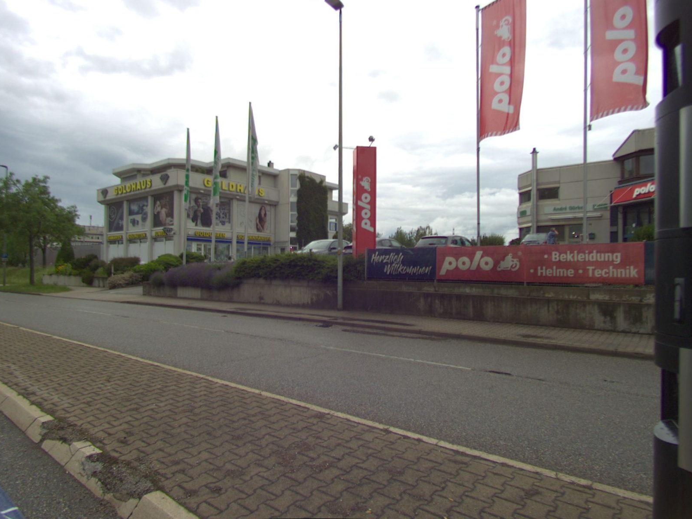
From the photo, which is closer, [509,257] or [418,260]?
[509,257]

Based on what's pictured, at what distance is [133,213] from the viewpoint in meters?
45.7

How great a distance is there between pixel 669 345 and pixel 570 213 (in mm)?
26557

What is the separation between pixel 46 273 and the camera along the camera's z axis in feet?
167

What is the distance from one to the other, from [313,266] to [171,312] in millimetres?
5537

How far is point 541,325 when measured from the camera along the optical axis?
1114 centimetres

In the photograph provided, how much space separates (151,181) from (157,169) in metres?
4.43

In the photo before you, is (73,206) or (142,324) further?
(73,206)

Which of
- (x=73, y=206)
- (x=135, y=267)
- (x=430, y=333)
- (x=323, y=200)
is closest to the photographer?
(x=430, y=333)

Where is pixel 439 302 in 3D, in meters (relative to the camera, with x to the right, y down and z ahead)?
(2.72, 1.22, 12.86)

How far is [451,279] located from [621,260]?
4144 millimetres

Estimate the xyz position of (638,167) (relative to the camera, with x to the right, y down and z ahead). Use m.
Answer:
(18.75, -5.80, 29.20)

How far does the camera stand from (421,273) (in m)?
13.5

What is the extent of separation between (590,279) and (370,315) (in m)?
6.03

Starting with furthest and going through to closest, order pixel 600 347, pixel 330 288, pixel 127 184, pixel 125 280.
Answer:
1. pixel 127 184
2. pixel 125 280
3. pixel 330 288
4. pixel 600 347

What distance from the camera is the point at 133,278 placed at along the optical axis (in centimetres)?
3028

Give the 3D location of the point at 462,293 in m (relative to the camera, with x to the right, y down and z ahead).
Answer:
(3.27, 0.92, 12.51)

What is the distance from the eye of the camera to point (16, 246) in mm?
54552

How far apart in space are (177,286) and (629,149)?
29.0 metres

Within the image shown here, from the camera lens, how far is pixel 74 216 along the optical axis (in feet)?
109

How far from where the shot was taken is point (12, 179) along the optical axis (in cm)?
3141

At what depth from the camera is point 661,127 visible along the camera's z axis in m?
1.72

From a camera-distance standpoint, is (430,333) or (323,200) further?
(323,200)
